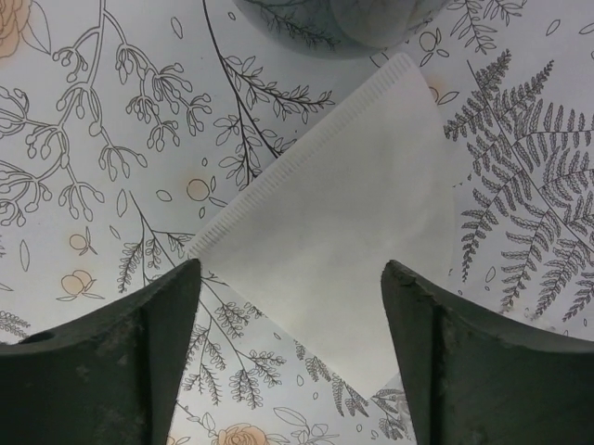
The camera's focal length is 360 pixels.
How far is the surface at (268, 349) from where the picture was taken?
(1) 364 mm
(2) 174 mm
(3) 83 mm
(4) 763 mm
2

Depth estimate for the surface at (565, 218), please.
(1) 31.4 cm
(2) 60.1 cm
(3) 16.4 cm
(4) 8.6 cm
3

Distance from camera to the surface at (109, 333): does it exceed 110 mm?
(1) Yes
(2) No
2

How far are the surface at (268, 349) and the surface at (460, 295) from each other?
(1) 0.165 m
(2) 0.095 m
2

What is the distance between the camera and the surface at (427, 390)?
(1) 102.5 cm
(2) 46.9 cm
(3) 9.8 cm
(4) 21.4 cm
3

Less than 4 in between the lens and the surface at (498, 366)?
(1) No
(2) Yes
2

